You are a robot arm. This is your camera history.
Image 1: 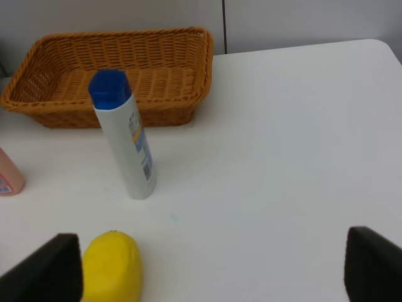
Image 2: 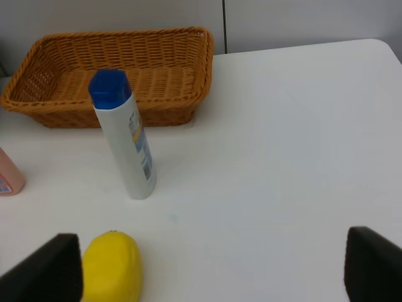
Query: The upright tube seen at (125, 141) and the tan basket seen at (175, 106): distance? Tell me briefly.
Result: Close to 0.121m.
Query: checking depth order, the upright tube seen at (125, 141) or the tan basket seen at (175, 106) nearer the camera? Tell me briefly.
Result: Looks like the upright tube.
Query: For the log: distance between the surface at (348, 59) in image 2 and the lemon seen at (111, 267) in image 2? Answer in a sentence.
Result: That's roughly 0.493m.
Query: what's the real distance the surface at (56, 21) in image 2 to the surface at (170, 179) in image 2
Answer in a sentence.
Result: The distance is about 0.378m.
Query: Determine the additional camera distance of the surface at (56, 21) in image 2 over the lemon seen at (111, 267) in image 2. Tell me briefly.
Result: Estimated 0.306m.
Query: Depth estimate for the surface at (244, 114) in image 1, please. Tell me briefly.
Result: Roughly 0.560m from the viewpoint.
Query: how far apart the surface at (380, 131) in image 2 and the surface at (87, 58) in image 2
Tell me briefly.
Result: 0.482m or so.
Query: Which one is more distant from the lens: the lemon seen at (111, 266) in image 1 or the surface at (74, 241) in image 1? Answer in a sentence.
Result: The lemon seen at (111, 266) in image 1, it's more distant.
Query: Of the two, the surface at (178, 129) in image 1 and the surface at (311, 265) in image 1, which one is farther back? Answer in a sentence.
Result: The farther one is the surface at (178, 129) in image 1.
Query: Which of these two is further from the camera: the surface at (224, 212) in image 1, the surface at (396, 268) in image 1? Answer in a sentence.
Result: The surface at (224, 212) in image 1 sits farther back.
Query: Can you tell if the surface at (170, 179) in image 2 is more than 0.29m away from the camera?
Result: yes
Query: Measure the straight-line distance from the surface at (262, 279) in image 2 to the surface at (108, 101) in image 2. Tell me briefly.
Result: Best guess: 0.234m.
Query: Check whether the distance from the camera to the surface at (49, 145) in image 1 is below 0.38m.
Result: no
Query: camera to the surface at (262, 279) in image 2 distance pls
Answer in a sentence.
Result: The camera is 0.387m from the surface at (262, 279) in image 2.
